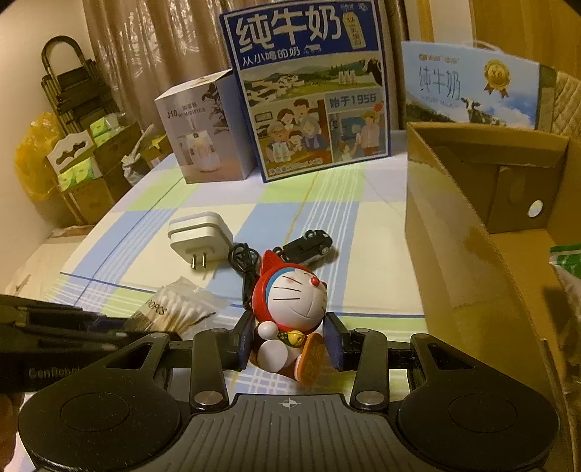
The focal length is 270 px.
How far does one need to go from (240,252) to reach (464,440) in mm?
274

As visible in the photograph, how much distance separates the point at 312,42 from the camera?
313 millimetres

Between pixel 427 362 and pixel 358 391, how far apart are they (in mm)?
24

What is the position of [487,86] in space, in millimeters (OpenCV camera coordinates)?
(293, -230, 290)

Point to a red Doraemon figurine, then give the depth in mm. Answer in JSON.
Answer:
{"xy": [293, 311], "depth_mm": 127}

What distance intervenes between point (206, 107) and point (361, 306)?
1.173 ft

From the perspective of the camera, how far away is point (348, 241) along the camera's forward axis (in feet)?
0.980

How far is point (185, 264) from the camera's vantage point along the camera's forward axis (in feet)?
1.054

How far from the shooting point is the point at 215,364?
0.070 m

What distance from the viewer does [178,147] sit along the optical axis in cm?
44.9

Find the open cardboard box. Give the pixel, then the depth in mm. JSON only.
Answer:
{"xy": [474, 263], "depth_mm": 104}

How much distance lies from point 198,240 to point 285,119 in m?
0.221

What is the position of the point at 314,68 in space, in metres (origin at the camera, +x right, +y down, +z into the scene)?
(0.034, -0.236, 0.336)

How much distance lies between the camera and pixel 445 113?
394mm

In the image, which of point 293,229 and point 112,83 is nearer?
point 293,229

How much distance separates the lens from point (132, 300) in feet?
0.946

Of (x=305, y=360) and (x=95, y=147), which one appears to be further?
(x=95, y=147)

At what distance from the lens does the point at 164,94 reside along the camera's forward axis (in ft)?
1.307

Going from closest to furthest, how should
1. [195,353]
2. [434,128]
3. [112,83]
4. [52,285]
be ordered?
[195,353]
[434,128]
[52,285]
[112,83]
